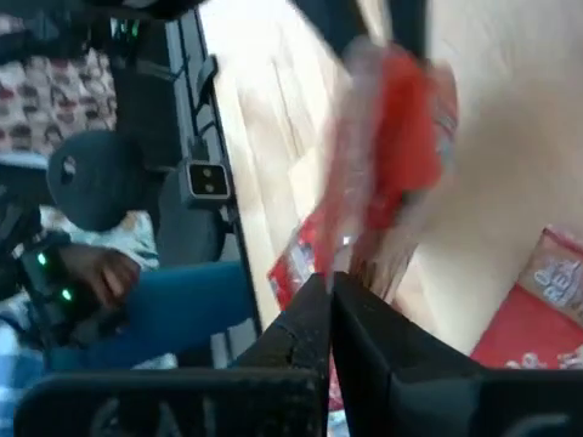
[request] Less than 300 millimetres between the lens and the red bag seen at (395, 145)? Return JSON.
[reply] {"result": true}
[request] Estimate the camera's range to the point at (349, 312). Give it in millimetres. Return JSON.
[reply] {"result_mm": 80}
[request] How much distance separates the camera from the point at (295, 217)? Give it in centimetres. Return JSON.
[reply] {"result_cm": 34.4}
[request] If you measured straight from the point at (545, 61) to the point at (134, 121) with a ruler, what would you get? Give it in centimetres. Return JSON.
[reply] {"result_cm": 265.8}
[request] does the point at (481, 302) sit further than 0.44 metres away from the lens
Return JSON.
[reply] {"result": false}
